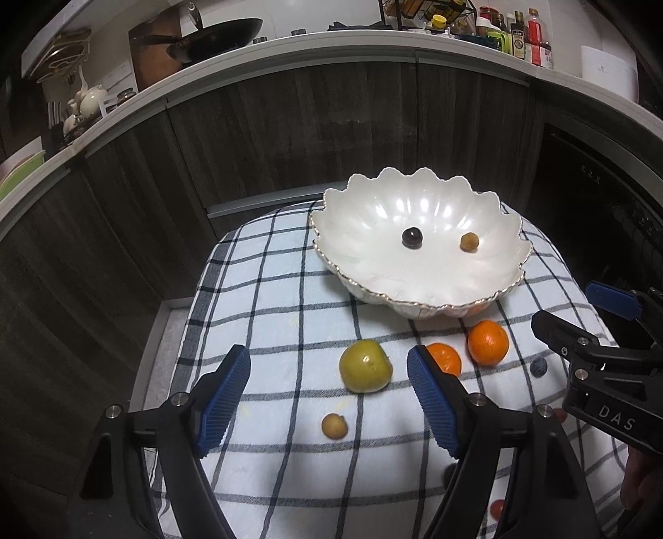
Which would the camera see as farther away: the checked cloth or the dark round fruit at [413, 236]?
The dark round fruit.
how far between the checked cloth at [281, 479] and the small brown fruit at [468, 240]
About 35.8 centimeters.
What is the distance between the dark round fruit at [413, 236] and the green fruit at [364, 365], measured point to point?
About 20.2 centimeters.
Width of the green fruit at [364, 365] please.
About 4.3 centimeters.
